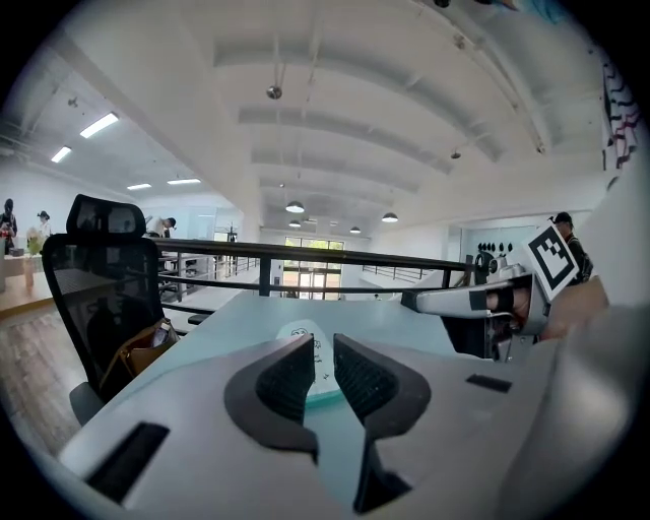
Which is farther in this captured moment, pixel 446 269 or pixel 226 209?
pixel 226 209

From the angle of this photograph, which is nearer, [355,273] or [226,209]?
[226,209]

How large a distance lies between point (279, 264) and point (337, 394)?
682.4 cm

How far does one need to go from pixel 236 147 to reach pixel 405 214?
19.278ft

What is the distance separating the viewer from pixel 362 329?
0.483 m

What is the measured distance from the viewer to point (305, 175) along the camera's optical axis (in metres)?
4.580

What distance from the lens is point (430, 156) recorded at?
321.5 cm

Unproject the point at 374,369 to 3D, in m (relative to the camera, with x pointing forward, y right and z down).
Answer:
(0.069, 0.026, 0.058)

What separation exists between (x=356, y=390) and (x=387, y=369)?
3.8 centimetres

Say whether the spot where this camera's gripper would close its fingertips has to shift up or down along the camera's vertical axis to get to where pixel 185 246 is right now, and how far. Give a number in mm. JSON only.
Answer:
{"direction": "up", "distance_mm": 130}

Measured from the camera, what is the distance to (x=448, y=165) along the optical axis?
3.291m

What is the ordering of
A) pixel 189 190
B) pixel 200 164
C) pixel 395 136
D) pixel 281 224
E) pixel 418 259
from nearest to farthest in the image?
pixel 418 259 → pixel 200 164 → pixel 395 136 → pixel 189 190 → pixel 281 224

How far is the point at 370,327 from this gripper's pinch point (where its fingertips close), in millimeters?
453

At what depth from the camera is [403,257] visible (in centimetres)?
98.7

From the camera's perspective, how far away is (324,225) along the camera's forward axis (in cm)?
666.1

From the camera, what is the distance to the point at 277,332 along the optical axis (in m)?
0.412

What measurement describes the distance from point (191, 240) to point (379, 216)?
684.2 centimetres

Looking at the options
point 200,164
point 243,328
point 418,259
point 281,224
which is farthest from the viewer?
point 281,224

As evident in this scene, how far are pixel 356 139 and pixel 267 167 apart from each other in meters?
2.740

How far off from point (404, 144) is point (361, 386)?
15.311 ft

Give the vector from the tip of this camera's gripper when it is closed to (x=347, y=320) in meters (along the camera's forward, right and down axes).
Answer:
(0.444, 0.081, 0.175)

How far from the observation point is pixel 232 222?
464.1 cm

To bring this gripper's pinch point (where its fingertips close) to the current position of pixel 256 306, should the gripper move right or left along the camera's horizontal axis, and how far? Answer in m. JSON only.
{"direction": "left", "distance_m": 0.289}

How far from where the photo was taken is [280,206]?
640.6 centimetres

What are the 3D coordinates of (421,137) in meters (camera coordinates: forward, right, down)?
(2.646, 2.263, -2.842)

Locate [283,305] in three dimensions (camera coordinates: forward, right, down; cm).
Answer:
(64.4, -17.6, 19.7)

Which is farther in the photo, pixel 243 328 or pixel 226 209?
pixel 226 209
